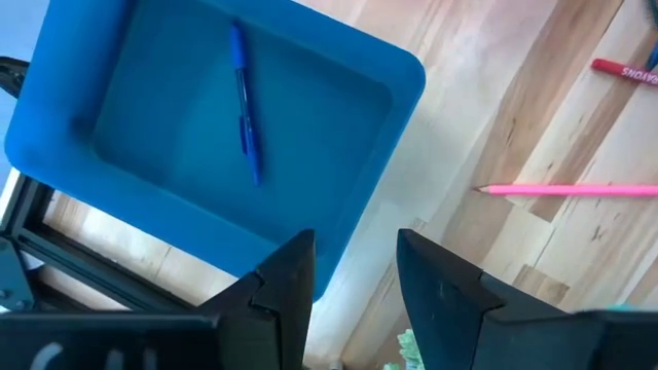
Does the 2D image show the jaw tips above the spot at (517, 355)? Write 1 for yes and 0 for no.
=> 1
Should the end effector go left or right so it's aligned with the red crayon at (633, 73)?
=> right
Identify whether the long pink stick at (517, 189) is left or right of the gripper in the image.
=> right
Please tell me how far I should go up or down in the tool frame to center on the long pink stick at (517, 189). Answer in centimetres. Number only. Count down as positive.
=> 4.0
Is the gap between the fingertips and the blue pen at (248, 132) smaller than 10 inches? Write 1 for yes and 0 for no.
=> 1
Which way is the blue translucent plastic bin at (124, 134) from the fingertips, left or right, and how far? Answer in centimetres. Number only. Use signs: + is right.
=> -19.7
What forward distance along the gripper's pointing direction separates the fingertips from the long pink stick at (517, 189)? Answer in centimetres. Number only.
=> 16.2
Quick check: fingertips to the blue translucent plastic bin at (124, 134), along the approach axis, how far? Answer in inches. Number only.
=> 7.9
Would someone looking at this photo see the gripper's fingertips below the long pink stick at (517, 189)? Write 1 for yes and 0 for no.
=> 1
